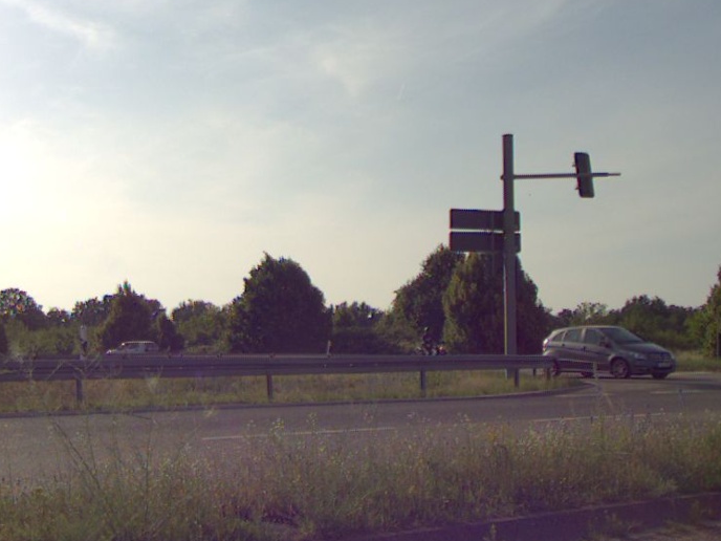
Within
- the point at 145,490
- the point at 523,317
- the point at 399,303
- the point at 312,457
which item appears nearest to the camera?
the point at 145,490

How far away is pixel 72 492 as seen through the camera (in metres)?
6.54

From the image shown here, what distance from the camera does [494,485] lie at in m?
7.86

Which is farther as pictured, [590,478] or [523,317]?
[523,317]

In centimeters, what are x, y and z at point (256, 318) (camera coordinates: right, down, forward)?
(-718, 314, 7068)

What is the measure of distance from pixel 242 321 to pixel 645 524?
64.4 metres

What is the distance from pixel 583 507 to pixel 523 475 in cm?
54

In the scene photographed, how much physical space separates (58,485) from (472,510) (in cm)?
295

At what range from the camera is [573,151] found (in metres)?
35.7

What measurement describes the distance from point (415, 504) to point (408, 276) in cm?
7225

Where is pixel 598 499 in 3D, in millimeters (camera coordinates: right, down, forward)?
(1732, 1653, 8124)

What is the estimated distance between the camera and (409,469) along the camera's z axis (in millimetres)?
7831

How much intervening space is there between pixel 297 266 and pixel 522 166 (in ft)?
133

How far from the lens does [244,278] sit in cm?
7249

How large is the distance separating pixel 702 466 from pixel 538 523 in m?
2.58

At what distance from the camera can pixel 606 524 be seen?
25.5 ft

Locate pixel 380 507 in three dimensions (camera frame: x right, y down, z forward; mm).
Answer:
(124, 1538, 7036)

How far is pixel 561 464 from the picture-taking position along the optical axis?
8.55 meters

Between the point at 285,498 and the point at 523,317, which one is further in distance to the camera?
the point at 523,317

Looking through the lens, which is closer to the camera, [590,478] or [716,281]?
[590,478]

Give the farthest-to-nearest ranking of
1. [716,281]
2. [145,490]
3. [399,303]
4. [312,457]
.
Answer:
[399,303], [716,281], [312,457], [145,490]

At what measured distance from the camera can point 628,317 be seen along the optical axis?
267 ft

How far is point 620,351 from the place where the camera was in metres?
32.8
